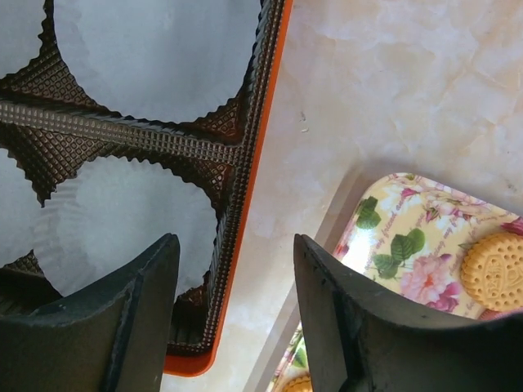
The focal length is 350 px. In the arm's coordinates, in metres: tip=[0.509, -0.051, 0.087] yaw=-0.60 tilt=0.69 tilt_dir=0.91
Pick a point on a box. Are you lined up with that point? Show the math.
Box: pixel (252, 163)
Spot straight below the gripper: (233, 230)
Gap right in the picture ≈ 0.009 m
Gap up in the picture ≈ 0.031 m
Picture right, in the arm's axes = (cos(yaw), sin(yaw)) = (cos(-0.60), sin(-0.60)) = (0.825, -0.565)
Picture up, in the arm's axes = (-sin(yaw), cos(yaw)) = (0.565, 0.825)
Move = gap right · picture right + gap up · picture up = 0.009 · (0.825, -0.565) + 0.031 · (0.565, 0.825) = (0.025, 0.020) m
Goal = tip + move = (0.509, -0.051) + (0.025, 0.020) = (0.534, -0.031) m
Length of the move = √(0.025² + 0.020²) = 0.032 m
Lined up (within 0.02 m)? 0.032 ≥ 0.02, so no
